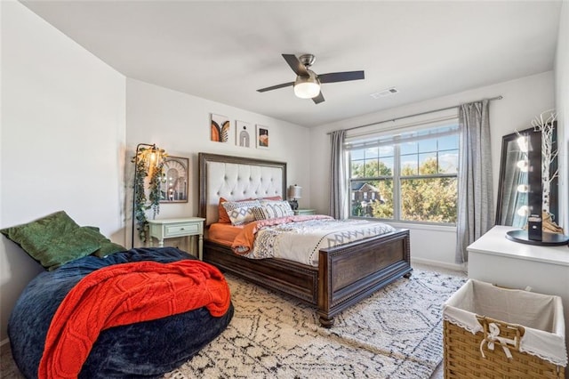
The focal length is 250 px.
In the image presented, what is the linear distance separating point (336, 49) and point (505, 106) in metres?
2.65

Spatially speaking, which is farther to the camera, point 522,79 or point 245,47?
point 522,79

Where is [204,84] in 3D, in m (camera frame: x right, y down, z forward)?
(-1.09, -1.45, 3.42)

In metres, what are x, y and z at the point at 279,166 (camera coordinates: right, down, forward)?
(-0.10, -0.45, 4.99)

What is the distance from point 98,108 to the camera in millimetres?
2766

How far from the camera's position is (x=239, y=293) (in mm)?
2891

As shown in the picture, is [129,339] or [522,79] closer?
[129,339]

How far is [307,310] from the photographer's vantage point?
8.11ft

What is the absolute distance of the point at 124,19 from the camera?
2.15m

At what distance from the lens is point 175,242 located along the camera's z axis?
371cm

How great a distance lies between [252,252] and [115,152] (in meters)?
2.07

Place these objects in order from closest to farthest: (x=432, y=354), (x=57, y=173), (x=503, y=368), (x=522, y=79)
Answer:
(x=503, y=368)
(x=432, y=354)
(x=57, y=173)
(x=522, y=79)

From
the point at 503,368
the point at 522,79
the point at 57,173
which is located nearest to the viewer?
the point at 503,368

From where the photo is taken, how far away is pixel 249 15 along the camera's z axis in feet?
6.86

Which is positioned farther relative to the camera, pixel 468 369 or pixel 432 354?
pixel 432 354

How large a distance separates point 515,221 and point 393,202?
1.68 m

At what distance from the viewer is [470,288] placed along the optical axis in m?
1.54

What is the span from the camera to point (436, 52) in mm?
2668

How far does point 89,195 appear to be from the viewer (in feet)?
8.73

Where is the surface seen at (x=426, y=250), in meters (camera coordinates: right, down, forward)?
(2.32, 1.00, 4.09)

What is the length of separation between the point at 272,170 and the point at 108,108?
106 inches

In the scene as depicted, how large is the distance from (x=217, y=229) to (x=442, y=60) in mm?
3514

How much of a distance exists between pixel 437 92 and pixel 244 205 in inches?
133
